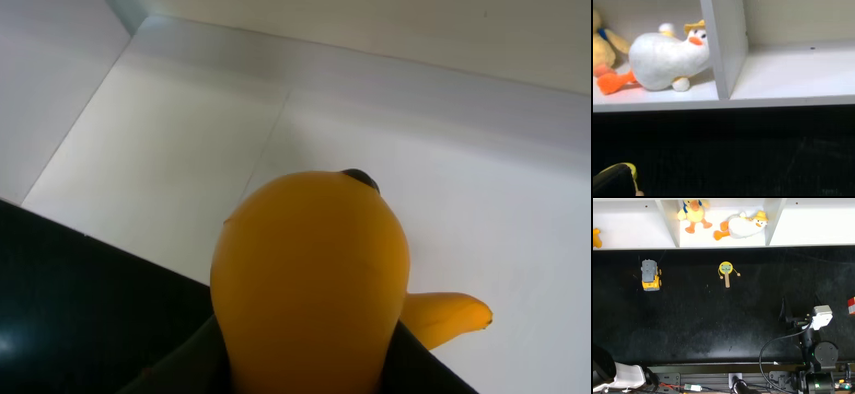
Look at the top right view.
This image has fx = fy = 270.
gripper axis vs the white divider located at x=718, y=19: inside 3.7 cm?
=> No.
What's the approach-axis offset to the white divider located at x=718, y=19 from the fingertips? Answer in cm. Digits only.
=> 23.2
